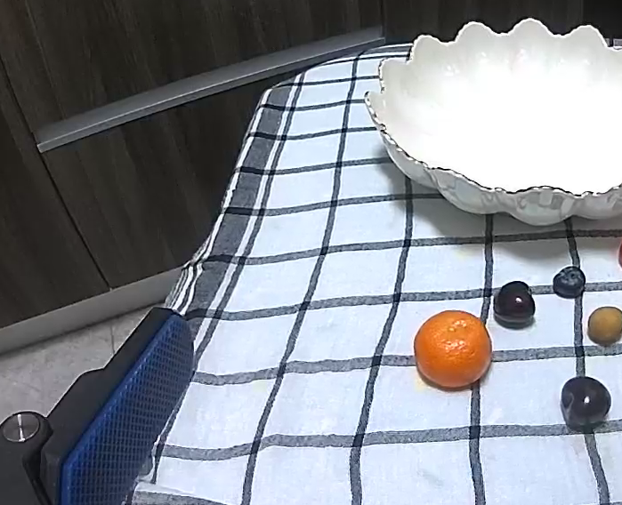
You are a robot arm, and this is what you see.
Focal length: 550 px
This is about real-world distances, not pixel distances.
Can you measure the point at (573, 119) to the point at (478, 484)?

36.4 centimeters

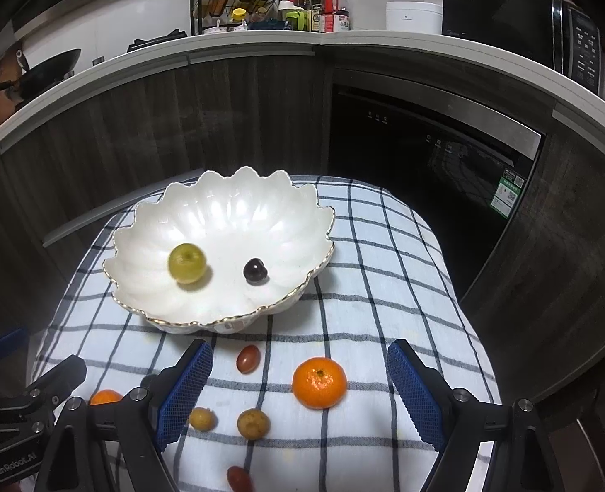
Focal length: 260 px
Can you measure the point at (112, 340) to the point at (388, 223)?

42.2 centimeters

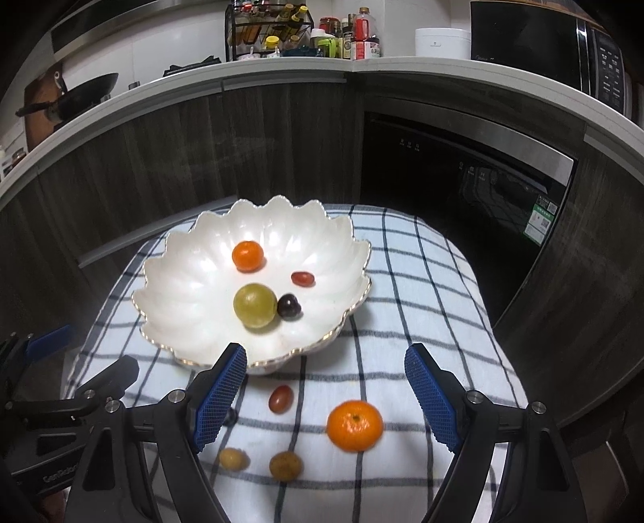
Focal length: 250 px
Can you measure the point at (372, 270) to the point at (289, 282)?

11.6 centimeters

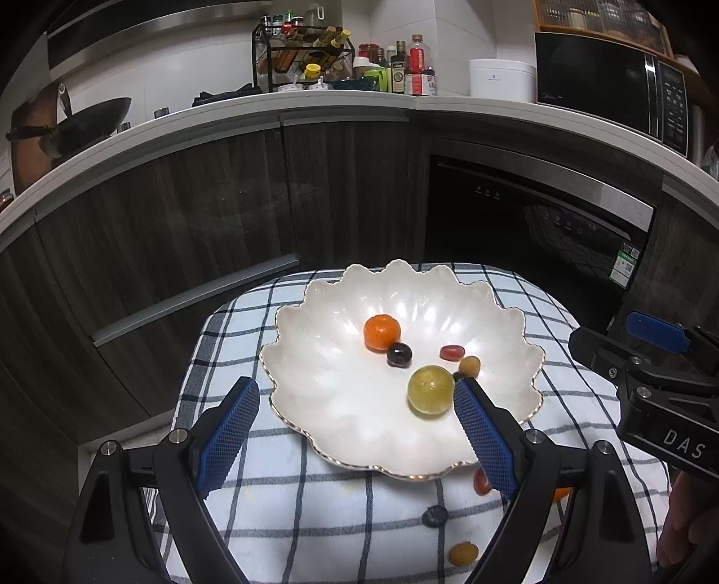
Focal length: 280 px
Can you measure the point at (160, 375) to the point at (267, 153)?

61.8 centimeters

